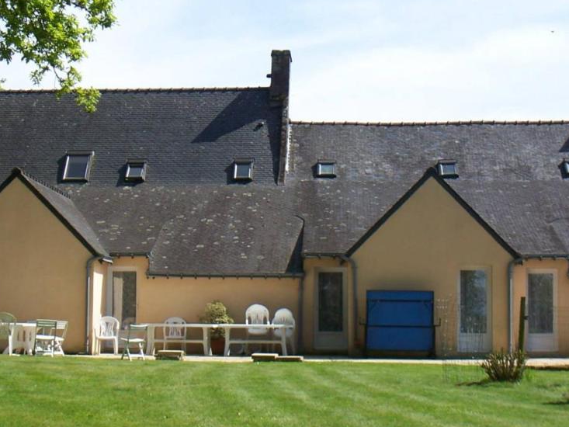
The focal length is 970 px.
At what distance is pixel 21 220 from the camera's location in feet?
80.2

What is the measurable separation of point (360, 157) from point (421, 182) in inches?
270

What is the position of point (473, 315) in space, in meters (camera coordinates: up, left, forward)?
(-2.61, -4.82, 25.03)

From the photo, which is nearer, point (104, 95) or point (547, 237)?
point (547, 237)

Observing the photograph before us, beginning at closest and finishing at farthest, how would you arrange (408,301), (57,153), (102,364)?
(102,364)
(408,301)
(57,153)

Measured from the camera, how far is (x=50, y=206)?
2424cm

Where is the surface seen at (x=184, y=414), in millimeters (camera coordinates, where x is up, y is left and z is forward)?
(-2512, 1248, 12030)

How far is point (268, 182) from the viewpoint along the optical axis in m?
29.9

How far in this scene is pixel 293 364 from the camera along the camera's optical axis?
2033 centimetres

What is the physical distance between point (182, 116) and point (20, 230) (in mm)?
9355

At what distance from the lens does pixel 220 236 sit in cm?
2692

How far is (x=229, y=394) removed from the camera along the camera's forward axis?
14135 millimetres

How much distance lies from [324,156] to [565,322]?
31.0 feet

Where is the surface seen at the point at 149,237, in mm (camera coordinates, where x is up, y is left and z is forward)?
(-653, 3725, 26652)

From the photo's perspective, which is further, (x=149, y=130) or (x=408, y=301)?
(x=149, y=130)

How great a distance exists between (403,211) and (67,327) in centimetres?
906

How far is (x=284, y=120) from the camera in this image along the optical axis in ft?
104

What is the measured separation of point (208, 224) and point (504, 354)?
12463 millimetres

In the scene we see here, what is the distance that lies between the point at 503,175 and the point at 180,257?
11446 mm

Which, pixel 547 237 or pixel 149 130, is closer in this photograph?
pixel 547 237

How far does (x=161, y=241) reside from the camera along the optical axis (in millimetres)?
26680

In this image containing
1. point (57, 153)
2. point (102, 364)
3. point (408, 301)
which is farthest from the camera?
point (57, 153)

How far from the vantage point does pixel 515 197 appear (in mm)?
29120
